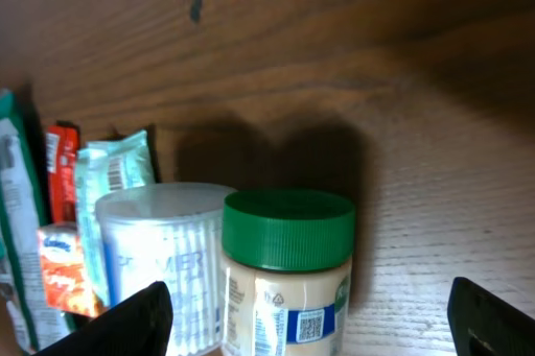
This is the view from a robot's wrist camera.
Reading the image from its left edge, does the barcode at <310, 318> come later than the green packet at <6, 188>?

yes

Pushing a blind up over this picture from the bottom, which disappears first: the barcode or the green cap at <287, 233>?

the barcode

If the image were rotated by 180 degrees, would the green packet at <6, 188> lie to the right or left of the barcode?

right

In pixel coordinates where y counts downward from the top row, which of the barcode or the green packet at <6, 188> has the smaller y value?

the green packet

